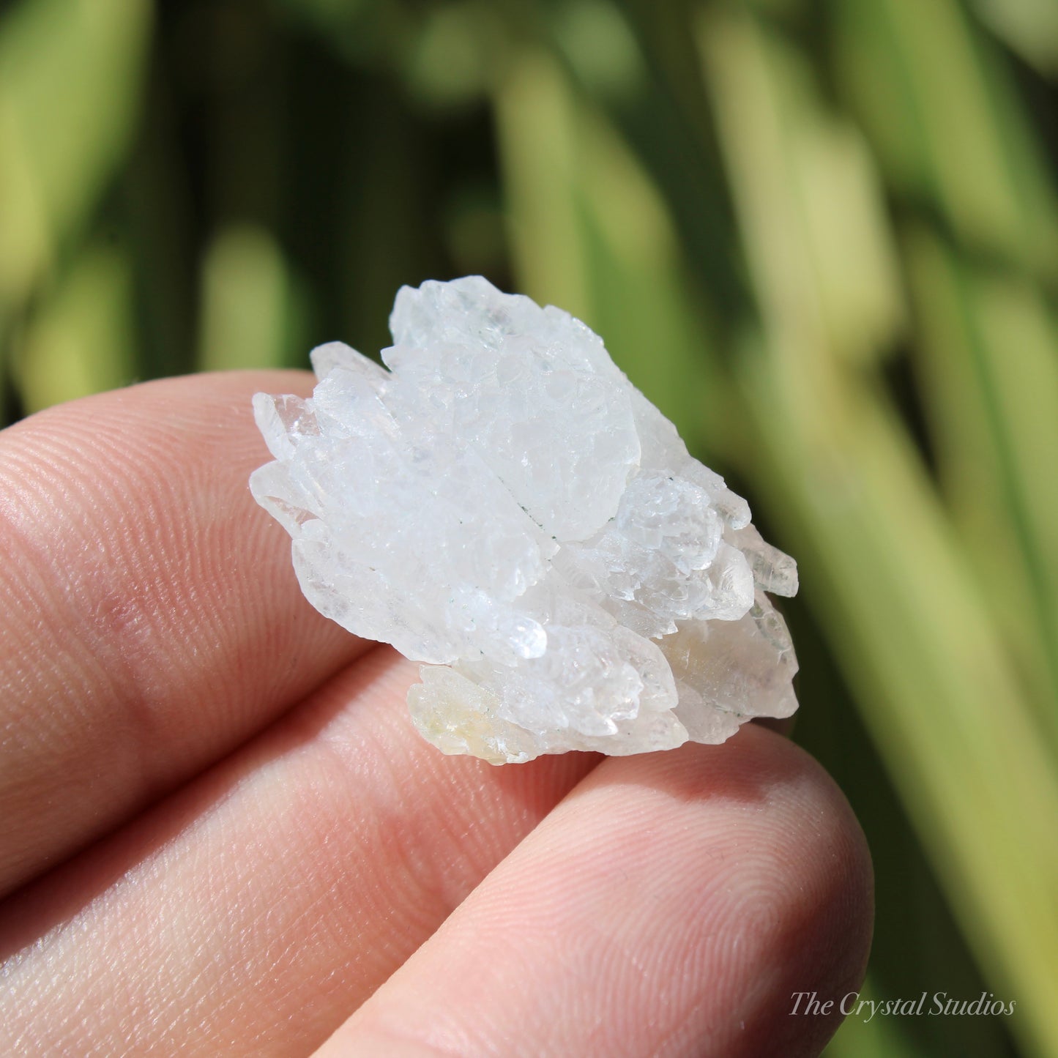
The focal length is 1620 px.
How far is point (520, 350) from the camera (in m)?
0.084
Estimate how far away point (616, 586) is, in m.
0.084
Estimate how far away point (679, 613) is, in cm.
8.3
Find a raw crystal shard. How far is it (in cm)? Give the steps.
Pixel: (526, 534)
Edges: (314, 365), (788, 712)
Size in pixels = √((788 − 314)² + (712 − 365)²) = 587 px
Real size ≈ 3.0 cm
Depth = focal length × real size / size in pixels = 1620 × 3.0 / 587 = 8.3 cm
